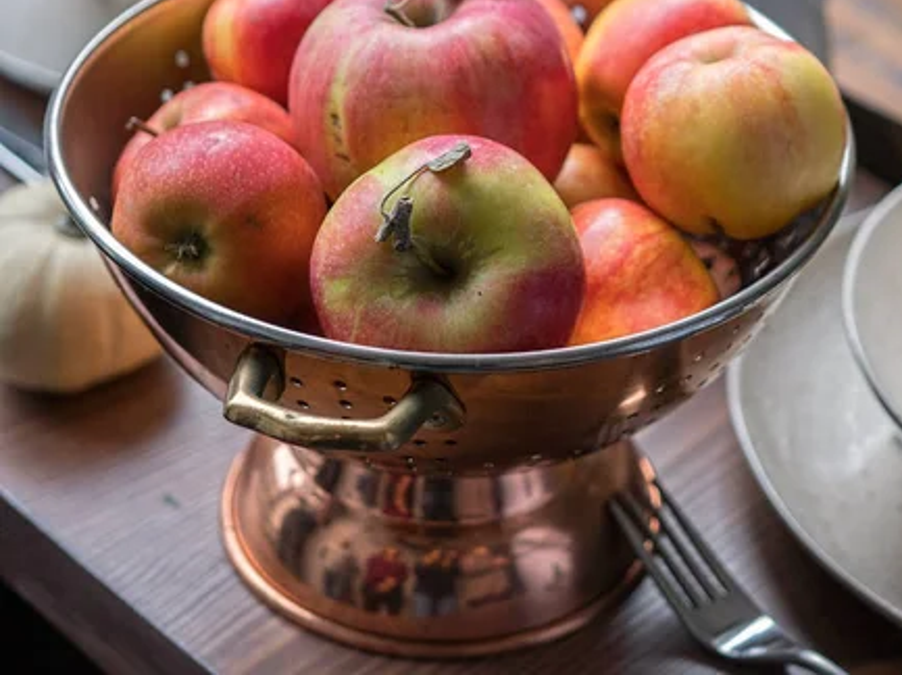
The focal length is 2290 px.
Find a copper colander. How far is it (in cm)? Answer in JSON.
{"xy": [409, 390], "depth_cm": 56.0}
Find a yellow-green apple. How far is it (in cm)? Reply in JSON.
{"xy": [432, 71], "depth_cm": 61.4}
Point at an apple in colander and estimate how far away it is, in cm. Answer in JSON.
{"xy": [448, 255], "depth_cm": 57.9}
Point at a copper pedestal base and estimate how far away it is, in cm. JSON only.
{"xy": [430, 548], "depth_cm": 65.2}
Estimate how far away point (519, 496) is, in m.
0.658
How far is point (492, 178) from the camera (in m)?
0.579
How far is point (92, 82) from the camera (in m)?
0.663
